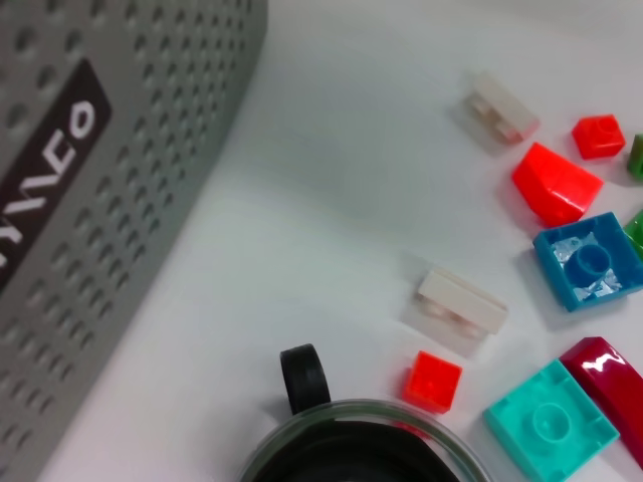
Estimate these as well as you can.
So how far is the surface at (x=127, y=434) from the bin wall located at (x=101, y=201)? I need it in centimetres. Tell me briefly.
Around 8.6 cm, point to point.
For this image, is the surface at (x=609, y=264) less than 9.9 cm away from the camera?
No.
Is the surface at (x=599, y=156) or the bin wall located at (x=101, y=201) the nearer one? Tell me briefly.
I'd say the bin wall located at (x=101, y=201).
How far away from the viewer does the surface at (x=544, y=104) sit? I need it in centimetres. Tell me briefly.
Close to 27.4 cm.
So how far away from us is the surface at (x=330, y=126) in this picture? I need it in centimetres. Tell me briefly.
About 26.2 cm from the camera.
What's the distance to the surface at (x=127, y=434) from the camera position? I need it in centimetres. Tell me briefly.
Approximately 20.3 cm.
